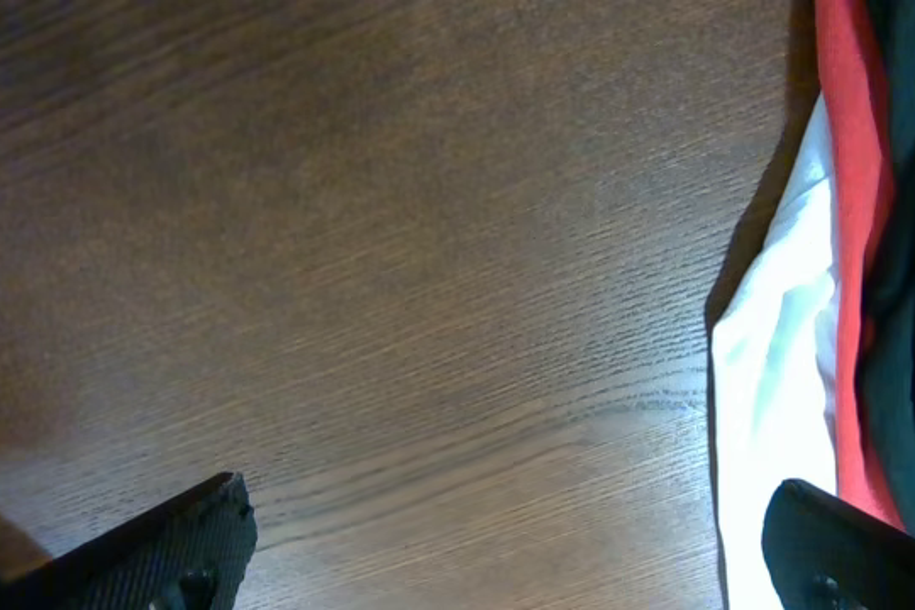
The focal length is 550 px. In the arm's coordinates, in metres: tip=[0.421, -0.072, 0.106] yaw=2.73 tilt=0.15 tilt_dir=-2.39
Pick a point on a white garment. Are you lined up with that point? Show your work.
White garment: pixel (775, 331)
Where the gripper would land: (491, 303)
Offset right in the picture ≈ 0.110 m
Offset up in the picture ≈ -0.011 m
Picture right, in the arm's axes = (cos(yaw), sin(yaw)) = (cos(2.73), sin(2.73)) = (-0.916, 0.400)
Picture up, in the arm's axes = (-sin(yaw), cos(yaw)) = (-0.400, -0.916)
Move = offset right × picture right + offset up × picture up = 0.110 × (-0.916, 0.400) + (-0.011) × (-0.400, -0.916) = (-0.096, 0.054) m
Goal = tip + move = (0.421, -0.072) + (-0.096, 0.054) = (0.325, -0.018) m
Length of the move = √((-0.096)² + 0.054²) = 0.110 m
Lined up (within 0.02 m)? 0.110 ≥ 0.02, so no
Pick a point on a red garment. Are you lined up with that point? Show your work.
Red garment: pixel (849, 65)
Where the gripper would land: (491, 303)
Offset right in the picture ≈ 0.113 m
Offset up in the picture ≈ 0.083 m
Picture right, in the arm's axes = (cos(yaw), sin(yaw)) = (cos(2.73), sin(2.73)) = (-0.916, 0.400)
Picture up, in the arm's axes = (-sin(yaw), cos(yaw)) = (-0.400, -0.916)
Move = offset right × picture right + offset up × picture up = 0.113 × (-0.916, 0.400) + 0.083 × (-0.400, -0.916) = (-0.137, -0.031) m
Goal = tip + move = (0.421, -0.072) + (-0.137, -0.031) = (0.284, -0.103) m
Length of the move = √((-0.137)² + (-0.031)²) = 0.140 m
Lined up (within 0.02 m)? 0.140 ≥ 0.02, so no
